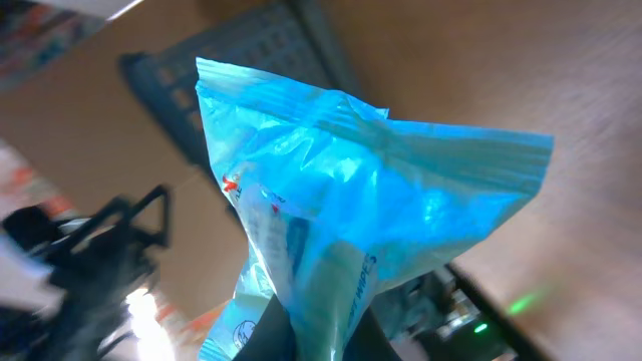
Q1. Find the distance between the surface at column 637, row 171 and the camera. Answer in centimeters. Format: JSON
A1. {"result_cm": 14}

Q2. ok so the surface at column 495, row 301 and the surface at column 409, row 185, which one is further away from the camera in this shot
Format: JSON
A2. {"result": "surface at column 495, row 301"}

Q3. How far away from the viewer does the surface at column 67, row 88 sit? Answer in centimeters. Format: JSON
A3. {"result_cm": 62}

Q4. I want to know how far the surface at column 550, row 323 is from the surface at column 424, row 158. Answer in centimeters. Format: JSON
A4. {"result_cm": 36}

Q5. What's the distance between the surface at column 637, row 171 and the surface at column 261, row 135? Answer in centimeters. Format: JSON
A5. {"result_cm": 17}

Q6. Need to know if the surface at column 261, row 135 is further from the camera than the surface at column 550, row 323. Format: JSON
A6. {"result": false}

